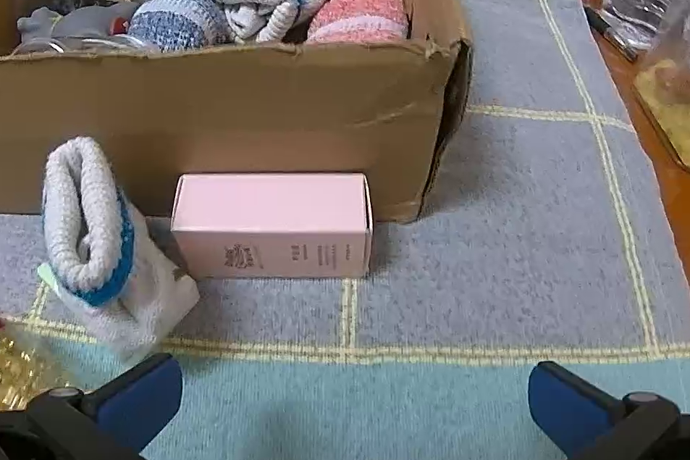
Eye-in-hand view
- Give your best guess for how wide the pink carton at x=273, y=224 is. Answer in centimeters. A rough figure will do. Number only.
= 5
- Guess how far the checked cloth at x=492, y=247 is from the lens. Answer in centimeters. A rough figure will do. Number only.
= 26
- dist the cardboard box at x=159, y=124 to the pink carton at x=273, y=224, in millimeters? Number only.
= 60
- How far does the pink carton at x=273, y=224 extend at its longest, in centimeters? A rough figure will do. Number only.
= 8
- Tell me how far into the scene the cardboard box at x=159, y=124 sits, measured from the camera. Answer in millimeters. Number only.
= 194
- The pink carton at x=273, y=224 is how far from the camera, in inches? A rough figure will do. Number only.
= 8
